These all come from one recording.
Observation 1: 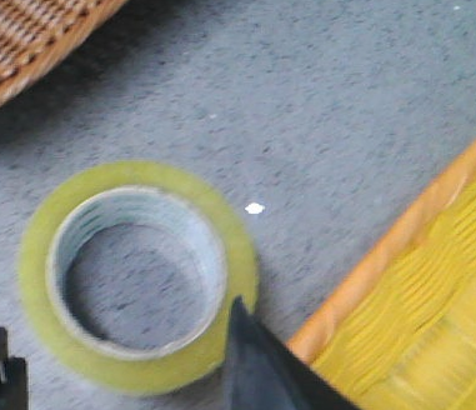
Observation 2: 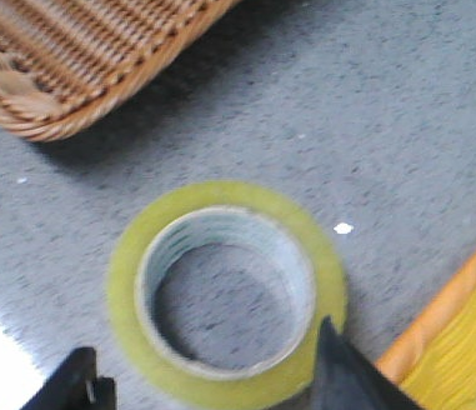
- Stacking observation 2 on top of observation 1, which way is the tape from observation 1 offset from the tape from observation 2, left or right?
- Left
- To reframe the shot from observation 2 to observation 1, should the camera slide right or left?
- Right
